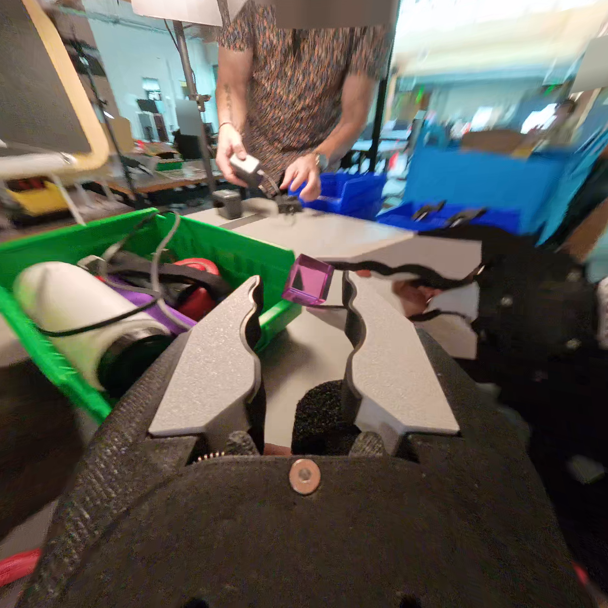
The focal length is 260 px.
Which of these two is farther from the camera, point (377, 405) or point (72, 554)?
point (377, 405)

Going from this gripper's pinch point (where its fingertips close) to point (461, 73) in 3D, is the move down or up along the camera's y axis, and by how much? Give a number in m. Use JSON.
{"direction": "up", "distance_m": 3.847}

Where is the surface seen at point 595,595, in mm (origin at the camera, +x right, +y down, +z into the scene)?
(171, 171, 149)

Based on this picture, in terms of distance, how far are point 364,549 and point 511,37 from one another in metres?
6.354

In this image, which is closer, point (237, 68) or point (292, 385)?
point (292, 385)

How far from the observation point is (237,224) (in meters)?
0.646

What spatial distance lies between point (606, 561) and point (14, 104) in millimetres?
815

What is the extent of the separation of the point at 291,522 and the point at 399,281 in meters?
0.185

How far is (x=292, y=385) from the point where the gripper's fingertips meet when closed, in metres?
0.144

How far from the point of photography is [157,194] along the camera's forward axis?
1650mm

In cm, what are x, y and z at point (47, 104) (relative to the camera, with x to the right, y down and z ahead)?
(-41.6, -32.3, 41.3)

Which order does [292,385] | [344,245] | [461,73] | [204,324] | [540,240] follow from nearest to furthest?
1. [204,324]
2. [292,385]
3. [344,245]
4. [540,240]
5. [461,73]

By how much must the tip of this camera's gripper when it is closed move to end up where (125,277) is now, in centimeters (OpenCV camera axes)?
(-22.8, -1.8, 17.4)

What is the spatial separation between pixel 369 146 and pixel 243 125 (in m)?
3.383

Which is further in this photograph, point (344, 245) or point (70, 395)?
point (344, 245)

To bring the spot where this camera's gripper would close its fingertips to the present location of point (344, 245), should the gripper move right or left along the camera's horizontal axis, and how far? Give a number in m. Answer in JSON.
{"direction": "right", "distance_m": 0.083}

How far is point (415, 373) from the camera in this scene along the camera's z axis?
0.247 feet

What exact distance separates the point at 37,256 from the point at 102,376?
23.0 centimetres

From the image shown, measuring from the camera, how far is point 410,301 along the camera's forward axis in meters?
0.210

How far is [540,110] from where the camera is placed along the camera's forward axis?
386.1 centimetres

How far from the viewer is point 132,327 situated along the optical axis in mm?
222

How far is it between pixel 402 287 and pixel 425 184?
741 mm

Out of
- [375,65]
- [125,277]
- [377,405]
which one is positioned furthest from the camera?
[375,65]

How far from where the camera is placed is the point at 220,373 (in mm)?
77

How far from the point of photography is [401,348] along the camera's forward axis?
3.31 inches

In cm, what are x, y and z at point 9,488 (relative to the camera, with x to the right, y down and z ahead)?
(-21.4, 13.4, 18.5)

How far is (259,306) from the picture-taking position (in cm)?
12.9
